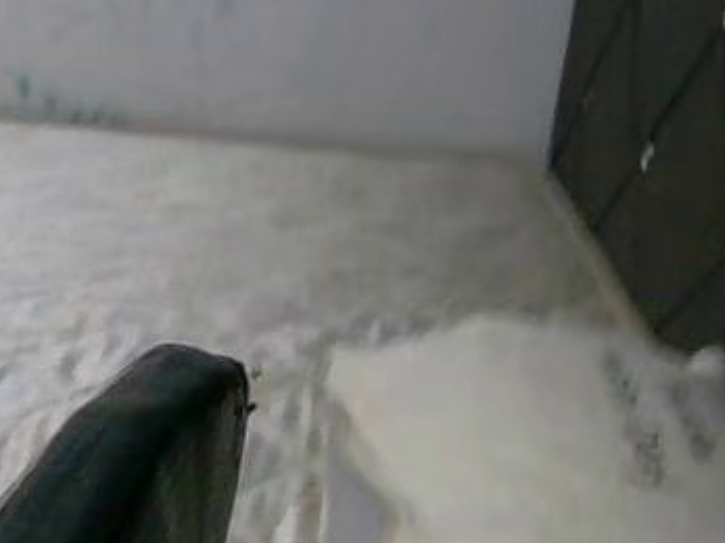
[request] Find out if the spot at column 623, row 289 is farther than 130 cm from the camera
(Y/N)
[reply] N
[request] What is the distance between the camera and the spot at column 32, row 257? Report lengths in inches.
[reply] Depth: 39.1 in.
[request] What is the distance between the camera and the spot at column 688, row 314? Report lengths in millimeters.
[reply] Estimated at 822 mm.
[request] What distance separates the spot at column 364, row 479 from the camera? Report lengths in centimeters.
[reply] Approximately 50.1 cm.
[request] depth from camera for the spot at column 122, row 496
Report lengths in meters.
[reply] I'd say 0.069 m.
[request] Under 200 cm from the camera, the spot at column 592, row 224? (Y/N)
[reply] Y
